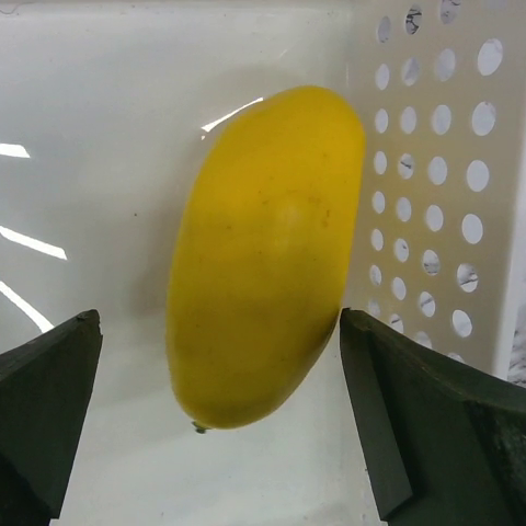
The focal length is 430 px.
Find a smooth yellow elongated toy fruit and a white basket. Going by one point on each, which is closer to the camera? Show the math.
Smooth yellow elongated toy fruit: at (259, 276), depth ≈ 12.2 cm
White basket: at (49, 121), depth ≈ 15.1 cm
Comparison: 12.2 < 15.1
Closer: smooth yellow elongated toy fruit
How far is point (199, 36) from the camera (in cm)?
15.3
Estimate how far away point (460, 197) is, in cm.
12.4
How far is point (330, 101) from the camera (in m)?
0.131
